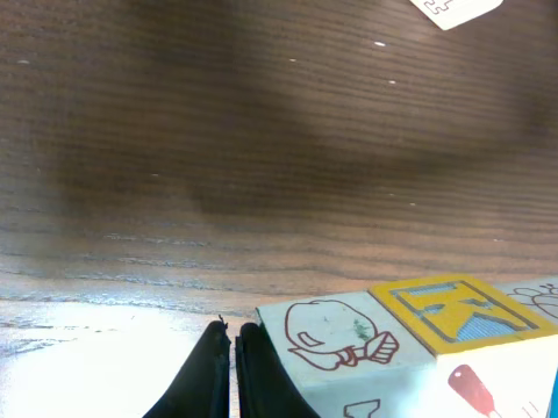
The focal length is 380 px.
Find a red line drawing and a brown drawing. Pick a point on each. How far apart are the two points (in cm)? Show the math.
Red line drawing: pixel (323, 350), depth ~ 8.4 cm
Brown drawing: pixel (466, 383), depth ~ 8.4 cm
Difference in the image plane ~ 3.3 cm
Depth difference = 8.4 - 8.4 = 0.0 cm
Straight-line distance = sqrt(difference in the image plane**2 + depth difference**2) = sqrt(3.3**2 + 0.0**2) = 3.3 cm
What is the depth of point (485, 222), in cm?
19.7
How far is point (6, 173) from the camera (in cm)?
12.9
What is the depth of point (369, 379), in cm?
7.7
